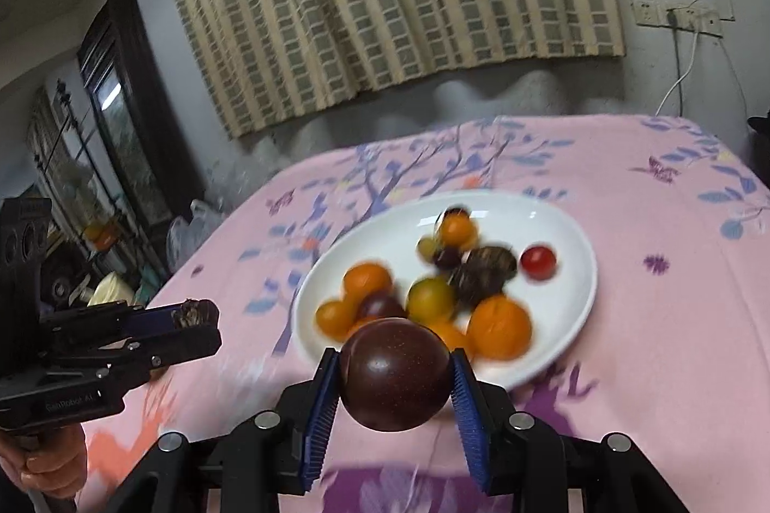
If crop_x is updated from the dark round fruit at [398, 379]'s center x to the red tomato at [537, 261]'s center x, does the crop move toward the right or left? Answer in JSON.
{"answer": "right"}
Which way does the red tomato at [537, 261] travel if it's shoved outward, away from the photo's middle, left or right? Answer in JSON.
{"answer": "right"}
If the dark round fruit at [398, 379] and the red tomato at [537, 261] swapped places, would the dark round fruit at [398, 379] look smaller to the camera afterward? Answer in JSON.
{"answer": "yes"}
